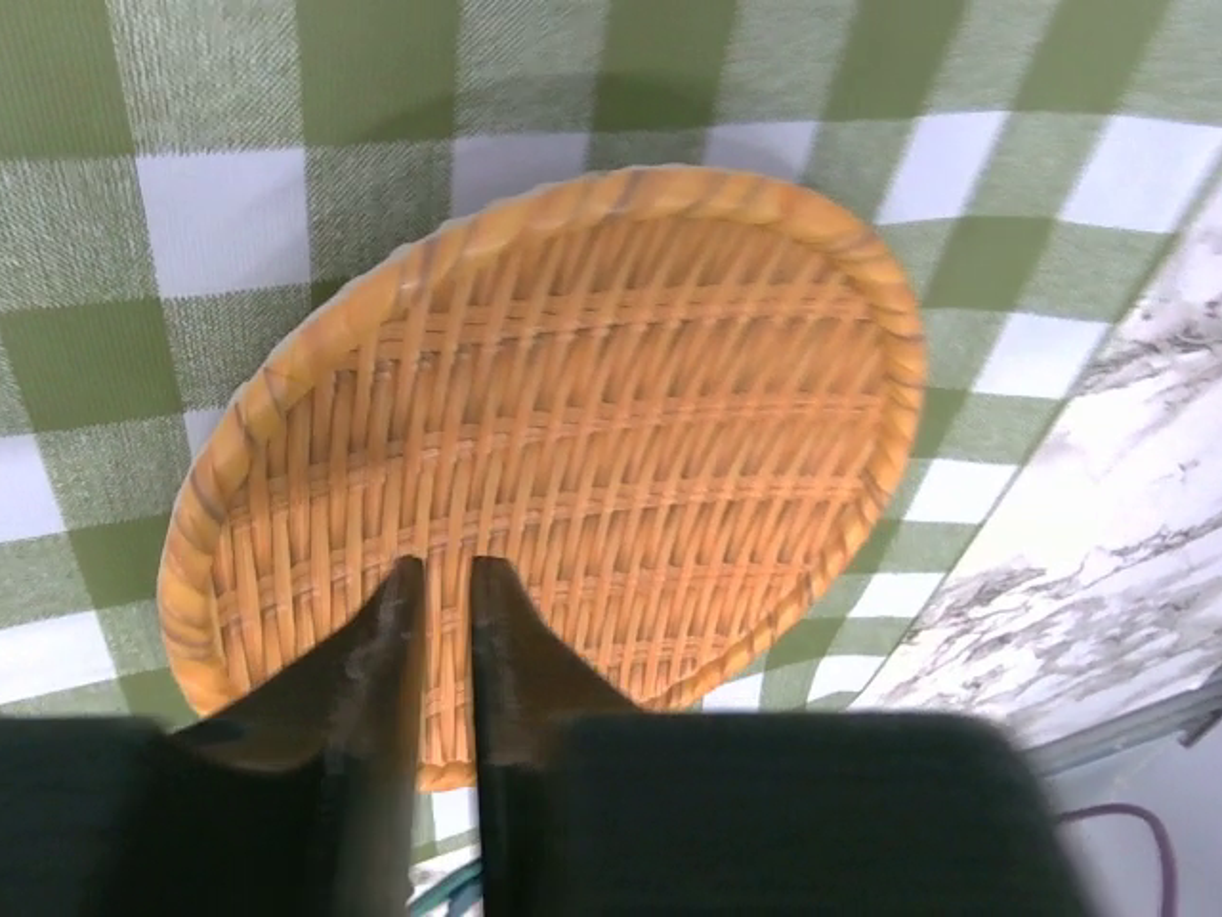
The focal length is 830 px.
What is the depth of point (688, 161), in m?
0.156
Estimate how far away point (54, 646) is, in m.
0.177
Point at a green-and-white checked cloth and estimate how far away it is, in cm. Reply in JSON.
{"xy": [33, 199], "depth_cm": 12.1}
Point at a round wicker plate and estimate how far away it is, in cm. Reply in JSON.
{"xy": [596, 396], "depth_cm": 17.1}
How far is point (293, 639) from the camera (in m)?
0.178
